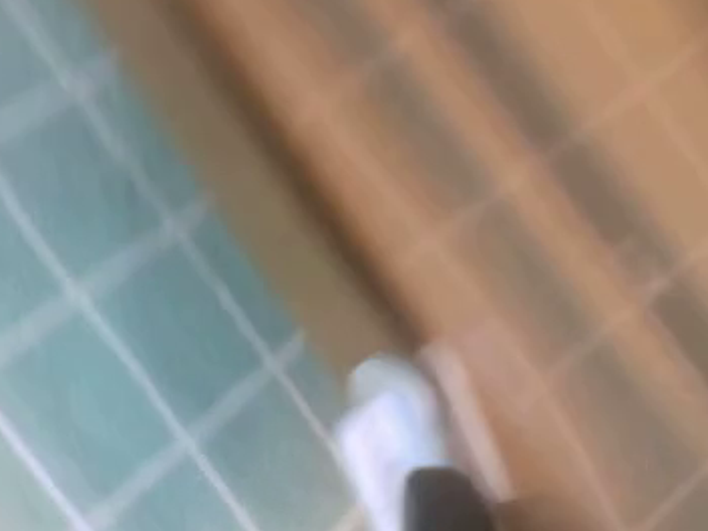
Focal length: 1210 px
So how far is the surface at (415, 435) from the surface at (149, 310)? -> Roughly 166 millimeters.
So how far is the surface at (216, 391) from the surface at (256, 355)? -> Roughly 19 millimeters.
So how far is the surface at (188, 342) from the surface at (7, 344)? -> Roughly 54 millimeters.
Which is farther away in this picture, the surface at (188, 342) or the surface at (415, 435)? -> I'd go with the surface at (188, 342).
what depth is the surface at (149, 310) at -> About 340 millimeters.
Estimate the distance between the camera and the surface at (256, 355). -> That's 356 millimeters.
